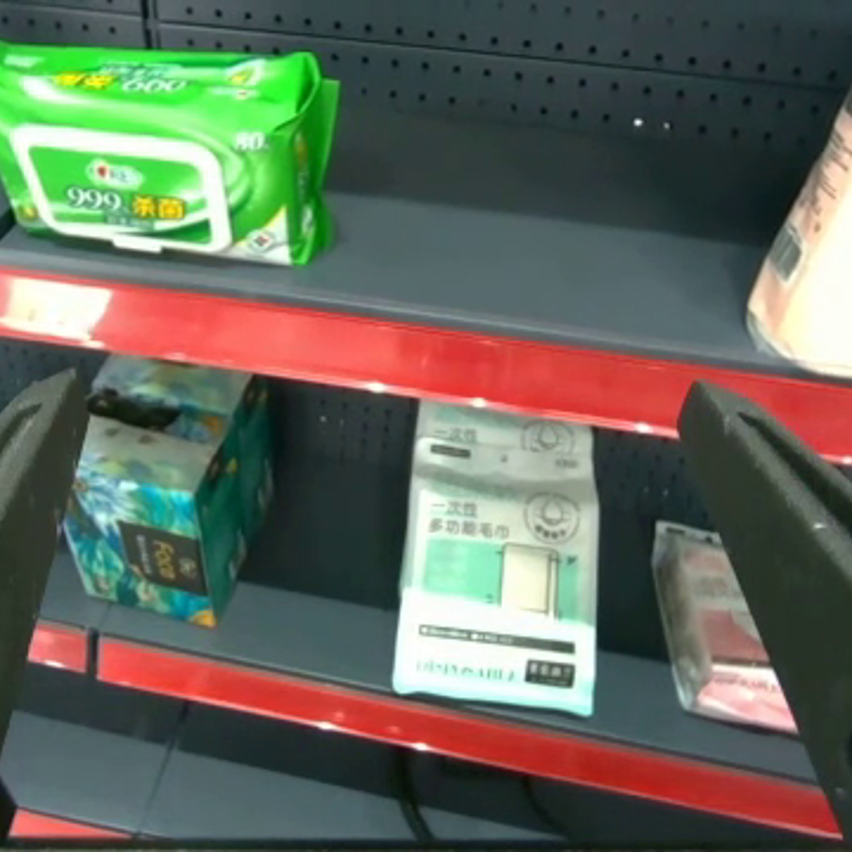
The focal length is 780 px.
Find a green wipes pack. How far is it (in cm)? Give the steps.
Position in the image: (143, 155)
Opposite edges: (134, 248), (142, 50)
Span in the image = √((142 - 134)² + (248 - 50)²) = 198 px
Actual span ≈ 10.3 cm
Distance = focal length × actual span / span in the image = 780 × 10.3 / 198 = 40.6 cm
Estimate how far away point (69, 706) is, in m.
0.962
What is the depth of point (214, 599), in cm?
66.8
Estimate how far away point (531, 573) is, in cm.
66.8
